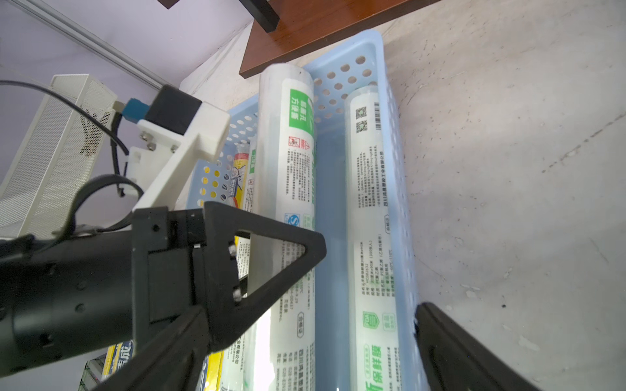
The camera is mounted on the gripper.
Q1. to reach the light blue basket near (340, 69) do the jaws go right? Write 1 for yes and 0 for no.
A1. 1

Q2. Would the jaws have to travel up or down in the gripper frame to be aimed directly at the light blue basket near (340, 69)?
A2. Move the gripper up.

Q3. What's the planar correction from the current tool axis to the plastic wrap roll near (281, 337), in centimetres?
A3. Move the gripper 1.9 centimetres left and 5.3 centimetres down.

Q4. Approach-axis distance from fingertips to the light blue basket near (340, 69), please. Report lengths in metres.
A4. About 0.170 metres.

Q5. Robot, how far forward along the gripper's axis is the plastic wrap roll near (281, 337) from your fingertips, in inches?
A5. 1.0 inches ahead.

